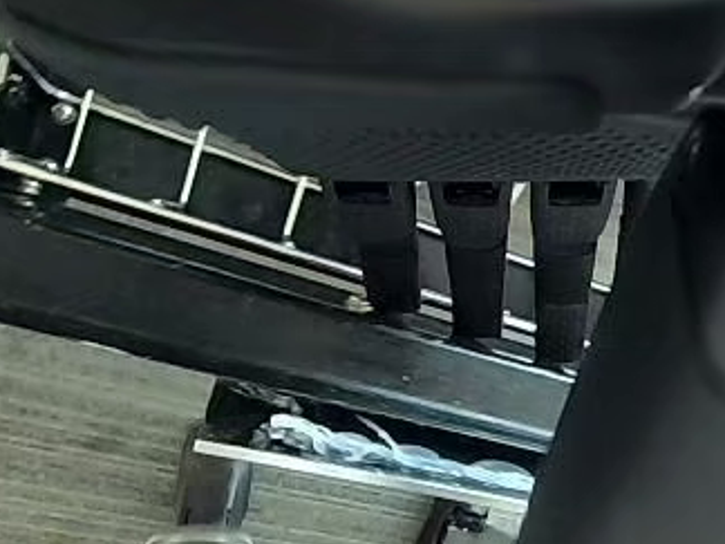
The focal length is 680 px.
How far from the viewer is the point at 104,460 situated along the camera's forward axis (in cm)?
75.6

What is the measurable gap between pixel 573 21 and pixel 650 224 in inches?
0.84

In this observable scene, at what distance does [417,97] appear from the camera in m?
0.060

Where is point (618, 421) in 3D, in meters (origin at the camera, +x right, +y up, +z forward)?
(0.025, -0.015, 0.064)

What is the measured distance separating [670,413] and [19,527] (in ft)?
2.685

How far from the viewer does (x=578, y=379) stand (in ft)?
0.241

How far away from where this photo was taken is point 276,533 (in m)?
0.797

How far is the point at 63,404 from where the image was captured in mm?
745

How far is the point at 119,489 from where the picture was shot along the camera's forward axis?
761 millimetres

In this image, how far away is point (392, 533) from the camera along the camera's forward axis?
31.69 inches

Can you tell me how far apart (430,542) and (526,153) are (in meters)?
0.800

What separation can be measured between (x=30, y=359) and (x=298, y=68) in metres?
0.749

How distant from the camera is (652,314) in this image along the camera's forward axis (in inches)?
2.34

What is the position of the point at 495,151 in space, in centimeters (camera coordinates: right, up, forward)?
(1.4, 1.3, 7.4)

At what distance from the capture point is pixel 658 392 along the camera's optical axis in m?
0.059

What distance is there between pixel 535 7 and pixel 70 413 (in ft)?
2.535

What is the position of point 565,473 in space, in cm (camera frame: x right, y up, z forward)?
(2.3, -2.4, 7.5)
